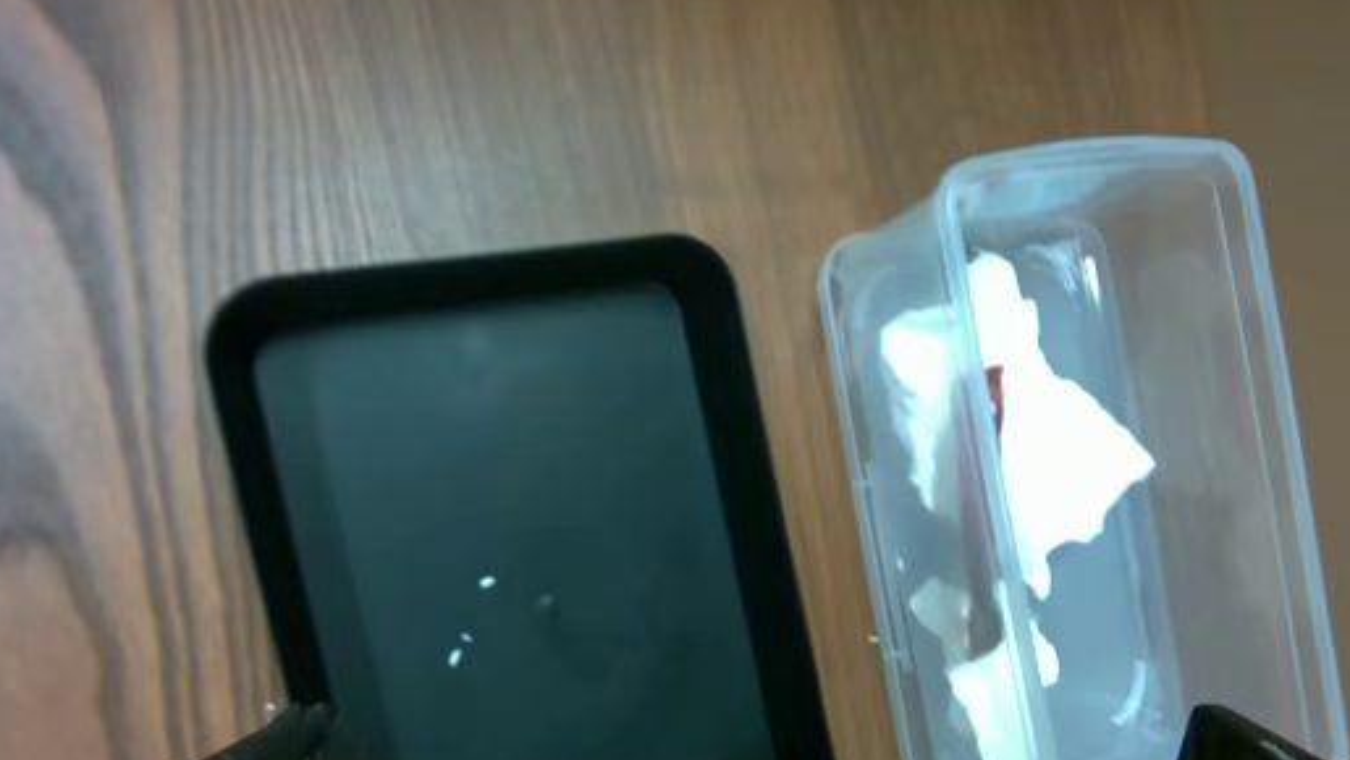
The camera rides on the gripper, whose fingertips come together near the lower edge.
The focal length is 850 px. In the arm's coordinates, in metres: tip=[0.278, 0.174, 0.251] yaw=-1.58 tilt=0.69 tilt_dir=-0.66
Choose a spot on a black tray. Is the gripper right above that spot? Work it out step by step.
Black tray: pixel (494, 431)
Going straight down, the gripper lands at: (464, 577)
Error right in the image ≈ 0.008 m
Error up in the image ≈ 0.058 m
Image right, in the arm's axes = (cos(yaw), sin(yaw)) = (cos(-1.58), sin(-1.58)) = (-0.009, -1.000)
Image up, in the arm's axes = (-sin(yaw), cos(yaw)) = (1.000, -0.009)
Move = error right × image right + error up × image up = 0.008 × (-0.009, -1.000) + 0.058 × (1.000, -0.009) = (0.058, -0.009) m
New position = tip + move = (0.278, 0.174) + (0.058, -0.009) = (0.336, 0.165) m
Length of the move = √(0.058² + (-0.009)²) = 0.059 m
Lined up (within 0.02 m)? 0.059 ≥ 0.02, so no
